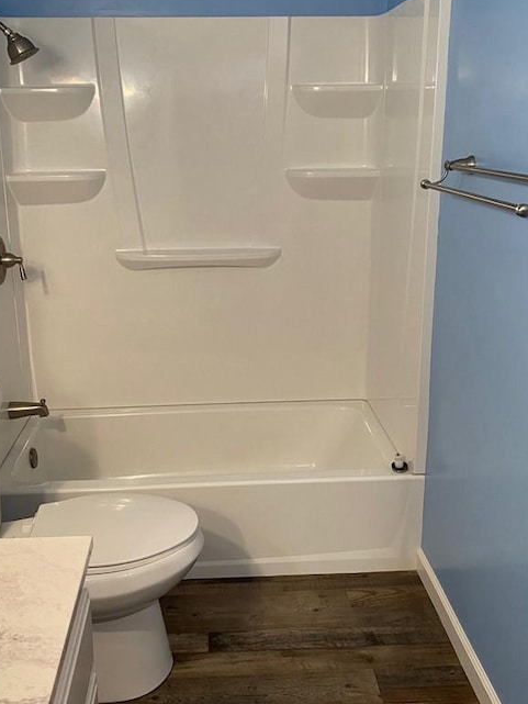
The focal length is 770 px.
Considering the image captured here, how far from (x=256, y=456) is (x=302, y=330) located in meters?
0.52

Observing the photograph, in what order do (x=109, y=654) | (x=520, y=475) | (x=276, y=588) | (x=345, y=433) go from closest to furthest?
(x=520, y=475) → (x=109, y=654) → (x=276, y=588) → (x=345, y=433)

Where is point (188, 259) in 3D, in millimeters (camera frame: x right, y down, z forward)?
(-279, -340, 2821)

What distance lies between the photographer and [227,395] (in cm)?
303

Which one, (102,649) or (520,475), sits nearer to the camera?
(520,475)

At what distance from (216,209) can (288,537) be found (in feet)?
3.91

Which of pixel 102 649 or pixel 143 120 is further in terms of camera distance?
pixel 143 120

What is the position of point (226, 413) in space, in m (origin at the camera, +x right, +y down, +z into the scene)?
(-0.14, 0.24, 2.99)

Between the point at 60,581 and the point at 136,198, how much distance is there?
6.14 ft

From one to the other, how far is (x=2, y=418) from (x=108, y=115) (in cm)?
111

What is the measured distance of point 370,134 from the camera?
9.12ft

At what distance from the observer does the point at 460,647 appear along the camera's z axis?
2165mm

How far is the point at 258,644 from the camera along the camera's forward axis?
226 cm

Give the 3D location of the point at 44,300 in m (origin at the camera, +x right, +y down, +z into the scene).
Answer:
(-0.82, -0.19, 2.85)

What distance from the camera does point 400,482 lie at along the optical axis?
249 centimetres

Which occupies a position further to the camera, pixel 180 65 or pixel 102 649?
pixel 180 65

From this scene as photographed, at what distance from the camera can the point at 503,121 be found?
1.72 meters

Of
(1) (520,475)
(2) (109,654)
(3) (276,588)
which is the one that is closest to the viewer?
(1) (520,475)

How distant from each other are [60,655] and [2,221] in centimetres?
190

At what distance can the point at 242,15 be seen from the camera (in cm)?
266

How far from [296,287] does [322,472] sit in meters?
0.76

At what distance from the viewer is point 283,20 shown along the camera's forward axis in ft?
8.64

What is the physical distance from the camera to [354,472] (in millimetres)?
2515
